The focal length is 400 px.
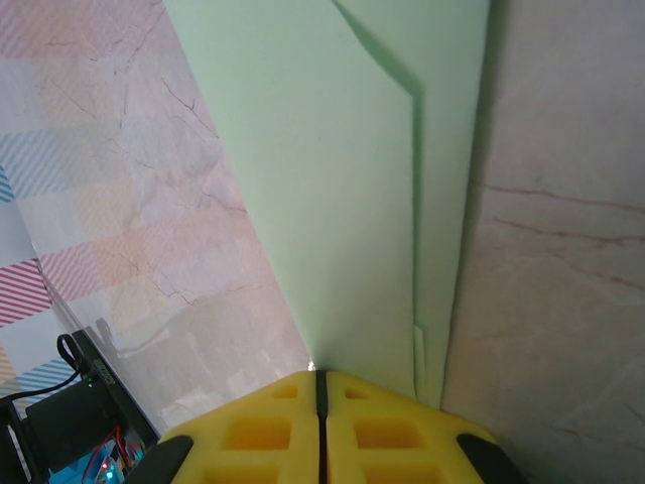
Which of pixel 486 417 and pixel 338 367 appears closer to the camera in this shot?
pixel 486 417

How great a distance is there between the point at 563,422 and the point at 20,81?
0.308 m

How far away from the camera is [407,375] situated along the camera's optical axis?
73 mm

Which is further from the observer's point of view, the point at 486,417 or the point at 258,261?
the point at 258,261

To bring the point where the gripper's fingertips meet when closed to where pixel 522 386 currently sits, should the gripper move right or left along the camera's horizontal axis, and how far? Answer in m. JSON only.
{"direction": "right", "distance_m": 0.028}

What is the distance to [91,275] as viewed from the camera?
0.278 m

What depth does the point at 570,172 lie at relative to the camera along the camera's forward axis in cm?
4.4

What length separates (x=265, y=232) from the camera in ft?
0.302

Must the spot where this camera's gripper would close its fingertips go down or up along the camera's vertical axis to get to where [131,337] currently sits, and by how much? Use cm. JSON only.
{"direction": "down", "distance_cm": 2.3}

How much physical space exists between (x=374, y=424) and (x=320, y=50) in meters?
0.063

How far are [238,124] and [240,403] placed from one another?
0.186 ft

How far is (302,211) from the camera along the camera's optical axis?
0.258 ft

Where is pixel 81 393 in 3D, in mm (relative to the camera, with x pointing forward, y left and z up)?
(350, 211, -134)

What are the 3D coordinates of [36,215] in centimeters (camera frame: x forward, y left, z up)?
(38.7, 27.7, 2.8)

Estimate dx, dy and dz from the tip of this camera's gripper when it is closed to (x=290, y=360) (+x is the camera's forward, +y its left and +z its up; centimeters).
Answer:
(1.2, 0.9, 0.4)

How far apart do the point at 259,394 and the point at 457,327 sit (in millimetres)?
40

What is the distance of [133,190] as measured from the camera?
0.498ft

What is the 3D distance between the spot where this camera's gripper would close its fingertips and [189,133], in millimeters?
74

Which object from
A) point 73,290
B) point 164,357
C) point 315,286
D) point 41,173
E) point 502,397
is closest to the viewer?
point 502,397

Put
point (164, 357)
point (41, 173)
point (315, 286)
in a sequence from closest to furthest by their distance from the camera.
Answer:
point (315, 286)
point (164, 357)
point (41, 173)

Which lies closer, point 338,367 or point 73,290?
point 338,367

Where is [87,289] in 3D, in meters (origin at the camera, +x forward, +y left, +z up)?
(0.312, 0.183, -0.037)

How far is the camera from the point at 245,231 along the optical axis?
0.100 meters

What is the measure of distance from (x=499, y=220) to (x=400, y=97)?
2.1cm

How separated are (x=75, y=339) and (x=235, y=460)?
1.437 ft

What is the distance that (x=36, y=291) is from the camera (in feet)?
1.905

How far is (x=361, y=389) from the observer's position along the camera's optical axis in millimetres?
78
